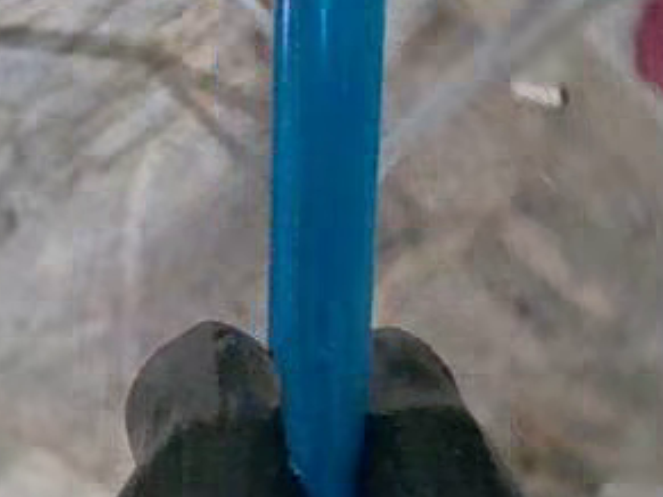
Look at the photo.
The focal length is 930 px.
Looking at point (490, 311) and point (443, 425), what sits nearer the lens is point (443, 425).
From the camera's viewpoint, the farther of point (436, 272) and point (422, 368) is point (436, 272).
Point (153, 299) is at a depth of 0.864 m.
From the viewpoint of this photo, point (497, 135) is 1.154 m away.
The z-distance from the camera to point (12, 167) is 0.850 m.
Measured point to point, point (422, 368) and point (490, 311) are 0.973 m apart.
